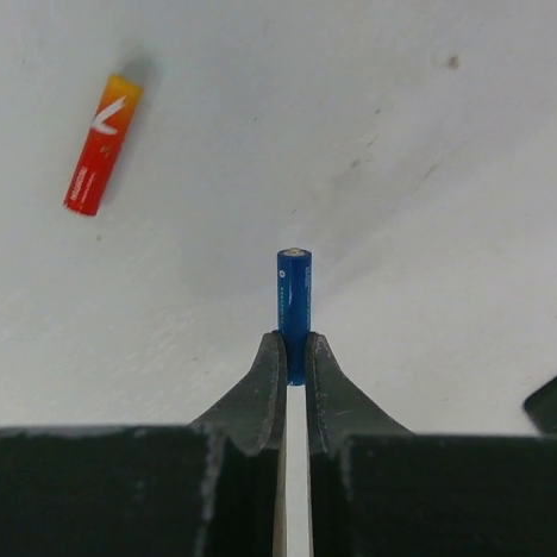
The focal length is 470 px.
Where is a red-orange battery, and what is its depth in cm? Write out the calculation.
Location: (120, 98)
Opposite edges: (77, 212), (127, 81)
Apparent span = √((127 - 77)² + (212 - 81)²) = 140 px
True span ≈ 4.2 cm
Distance = focal length · true span / apparent span = 470 · 4.2 / 140 = 14.1 cm
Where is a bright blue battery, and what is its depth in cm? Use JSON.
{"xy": [294, 261], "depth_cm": 13.1}
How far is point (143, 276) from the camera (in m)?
0.17
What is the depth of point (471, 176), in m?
0.17
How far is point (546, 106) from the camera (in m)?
0.17
